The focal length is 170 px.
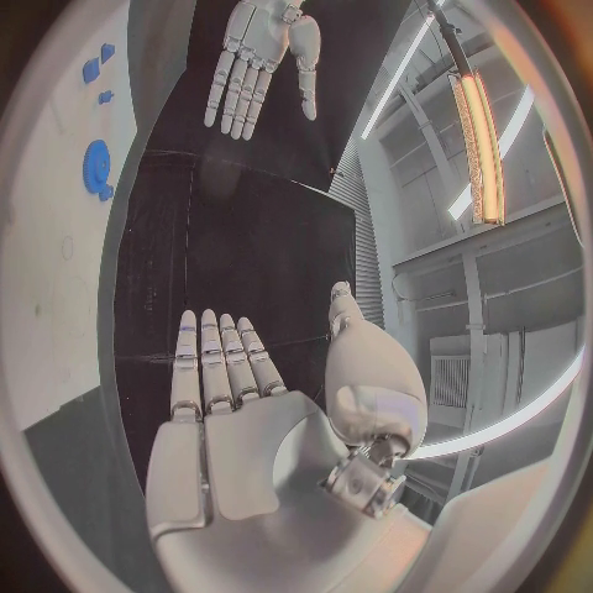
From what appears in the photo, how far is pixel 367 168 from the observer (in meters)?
1.69

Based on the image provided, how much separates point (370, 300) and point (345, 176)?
0.98m

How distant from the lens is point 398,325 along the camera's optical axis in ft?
5.13

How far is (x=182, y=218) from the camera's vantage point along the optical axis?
0.60 metres

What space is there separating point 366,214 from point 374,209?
0.700 feet

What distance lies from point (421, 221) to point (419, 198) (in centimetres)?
28.4

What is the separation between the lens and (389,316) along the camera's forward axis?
1513mm

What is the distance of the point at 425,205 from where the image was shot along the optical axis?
1.69 m

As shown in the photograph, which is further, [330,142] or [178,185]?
[330,142]

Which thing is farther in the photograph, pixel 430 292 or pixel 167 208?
pixel 430 292

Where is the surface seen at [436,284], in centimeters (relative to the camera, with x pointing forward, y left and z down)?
(153.9, -173.2, -10.6)

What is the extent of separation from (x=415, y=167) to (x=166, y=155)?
2794 millimetres

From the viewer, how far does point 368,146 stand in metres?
1.82

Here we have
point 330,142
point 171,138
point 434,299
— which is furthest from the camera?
point 434,299

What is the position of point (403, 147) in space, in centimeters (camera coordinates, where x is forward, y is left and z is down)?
(179.1, -168.7, -178.2)

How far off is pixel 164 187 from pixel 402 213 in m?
2.60

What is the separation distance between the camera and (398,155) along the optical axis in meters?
1.89

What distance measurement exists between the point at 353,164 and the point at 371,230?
63.7 centimetres

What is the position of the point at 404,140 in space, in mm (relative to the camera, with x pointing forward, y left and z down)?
(1736, -1700, -1865)

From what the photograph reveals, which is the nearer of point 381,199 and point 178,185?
point 178,185

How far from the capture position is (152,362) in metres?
0.50

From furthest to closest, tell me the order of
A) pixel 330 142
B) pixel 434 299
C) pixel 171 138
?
pixel 434 299 > pixel 330 142 > pixel 171 138

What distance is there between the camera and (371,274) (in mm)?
1434
